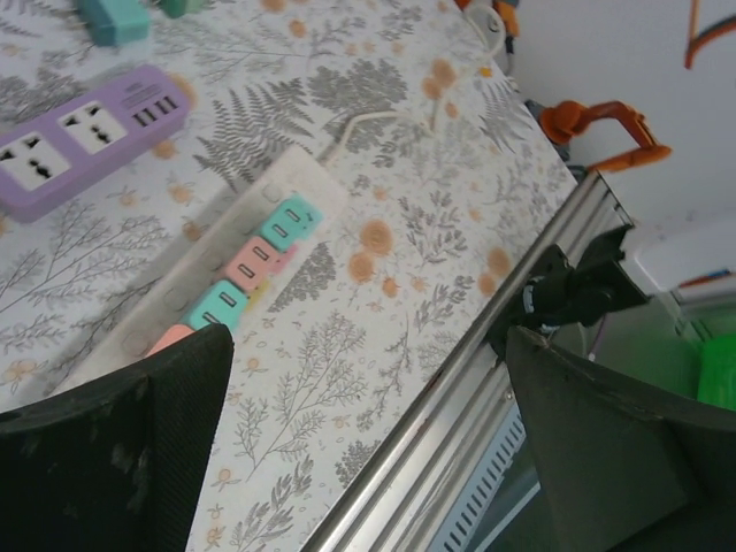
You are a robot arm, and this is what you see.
Suppose a pointer is wrongly resting on the white power strip at [294, 173] instead of the purple power strip at [64, 150]. To fix it, should it slide right or left in the picture?
(1) right
(2) left
Answer: 2
Sharing only one half of the picture, left or right, which half would mostly leave out the purple power strip at [64, 150]?
(1) right
(2) left
Answer: 1
